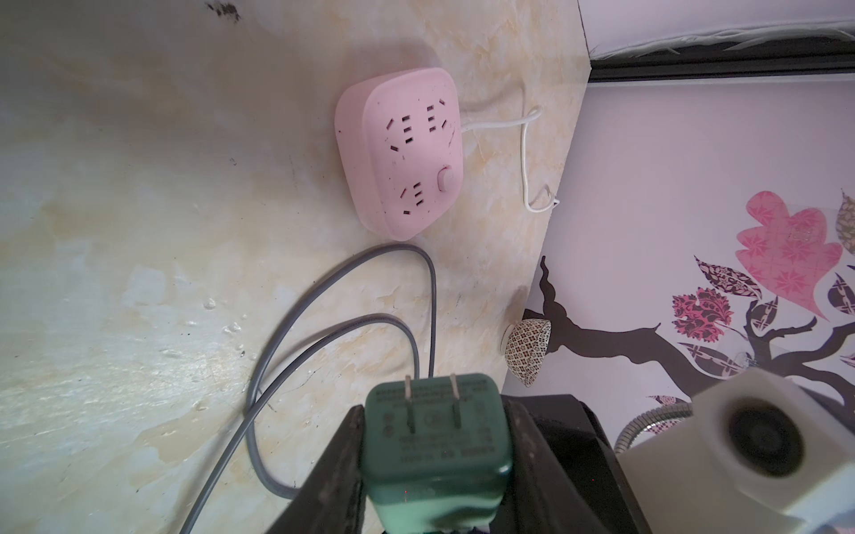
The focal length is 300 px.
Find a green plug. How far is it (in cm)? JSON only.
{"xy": [434, 462], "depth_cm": 7.1}
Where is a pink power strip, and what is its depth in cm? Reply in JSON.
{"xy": [399, 136], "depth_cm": 18.5}
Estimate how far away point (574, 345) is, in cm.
62.2
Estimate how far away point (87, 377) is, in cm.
12.2
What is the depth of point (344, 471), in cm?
7.1
